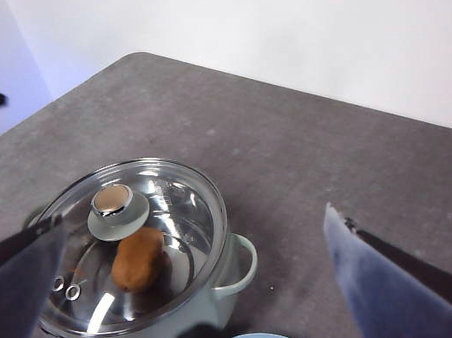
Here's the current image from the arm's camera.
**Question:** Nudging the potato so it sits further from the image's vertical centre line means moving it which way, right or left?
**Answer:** Left

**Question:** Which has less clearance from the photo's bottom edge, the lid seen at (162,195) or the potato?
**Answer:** The potato

